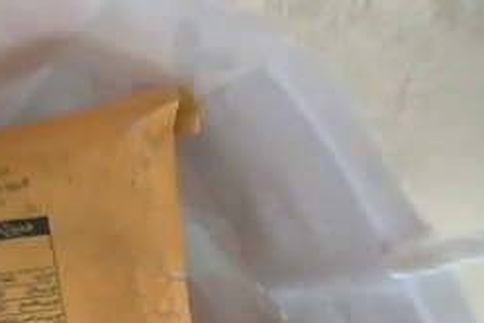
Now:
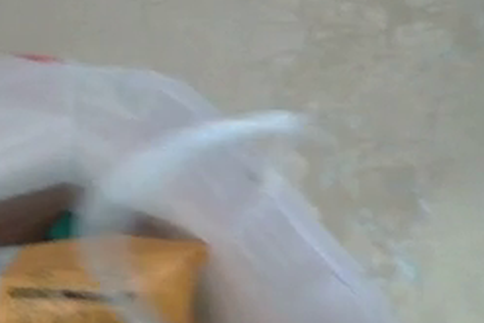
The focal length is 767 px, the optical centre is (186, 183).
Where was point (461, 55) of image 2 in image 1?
[440, 30]
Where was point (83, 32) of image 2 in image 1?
out of view
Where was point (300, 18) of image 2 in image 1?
out of view
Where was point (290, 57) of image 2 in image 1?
out of view
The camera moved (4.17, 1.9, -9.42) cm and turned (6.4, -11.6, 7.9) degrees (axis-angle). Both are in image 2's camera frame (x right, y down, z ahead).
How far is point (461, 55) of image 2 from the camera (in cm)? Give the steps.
Match in image 1: (440, 30)
Lens distortion: small
Without the rotation = (440, 30) rotated by (-6.4, 11.6, -7.9) degrees = (600, 61)
Disparity in x = 600 - 461 = 139 px
Pixels from centre = 600 - 186 = 414 px
Depth = (focal length * move right - pixels from centre * move ahead) / disparity = (767 * 4.17 - 414 * (-9.42)) / 139 = (3198.39 - (-3899.88)) / 139 = 7098.27 / 139 = 51.1 cm
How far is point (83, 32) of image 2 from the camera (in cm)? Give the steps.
Match in image 1: out of view, so can't triangulate
Estimated depth: about 48.2 cm
